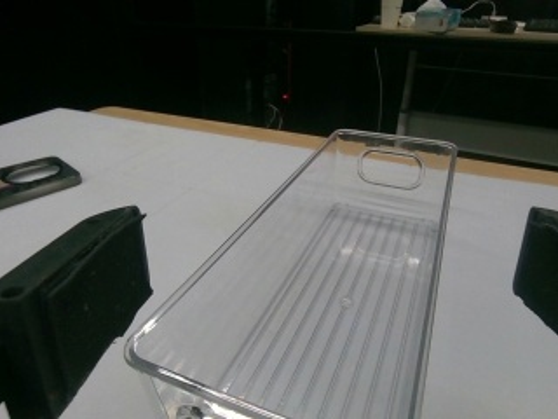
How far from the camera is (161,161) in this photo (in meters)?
0.46

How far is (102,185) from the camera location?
41.0 centimetres

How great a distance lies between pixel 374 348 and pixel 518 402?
0.08 meters

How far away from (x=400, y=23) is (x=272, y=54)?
972mm

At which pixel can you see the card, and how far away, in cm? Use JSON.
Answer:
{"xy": [0, 185], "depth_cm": 38.9}

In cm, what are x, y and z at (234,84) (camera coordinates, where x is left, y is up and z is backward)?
(19.6, 55.9, -170.8)

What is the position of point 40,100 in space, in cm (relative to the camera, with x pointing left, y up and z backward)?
(80.2, 36.9, -131.6)

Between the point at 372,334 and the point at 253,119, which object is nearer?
the point at 372,334

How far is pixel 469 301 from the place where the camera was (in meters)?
0.25

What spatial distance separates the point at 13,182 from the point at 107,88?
4.135ft

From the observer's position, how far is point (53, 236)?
33.1cm

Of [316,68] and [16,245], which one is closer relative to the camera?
[16,245]

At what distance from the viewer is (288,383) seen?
201 mm

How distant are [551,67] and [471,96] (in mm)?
297

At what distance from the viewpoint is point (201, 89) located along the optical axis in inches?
63.54

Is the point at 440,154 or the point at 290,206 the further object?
the point at 440,154

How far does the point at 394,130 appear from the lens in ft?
5.82

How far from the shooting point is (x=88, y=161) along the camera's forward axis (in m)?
0.47

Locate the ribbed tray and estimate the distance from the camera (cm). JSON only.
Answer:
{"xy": [340, 288], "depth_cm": 26.1}
